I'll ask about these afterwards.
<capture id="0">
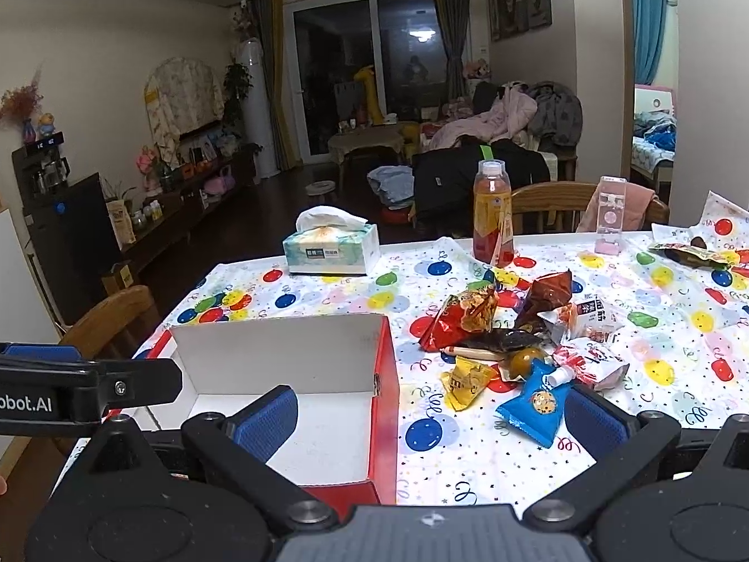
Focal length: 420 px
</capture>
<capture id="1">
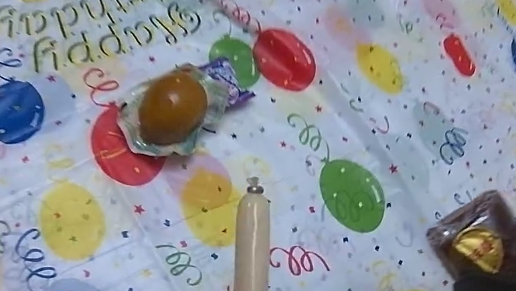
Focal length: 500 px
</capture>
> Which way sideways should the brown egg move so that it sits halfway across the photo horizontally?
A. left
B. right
B
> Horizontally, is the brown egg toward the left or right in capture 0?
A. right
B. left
A
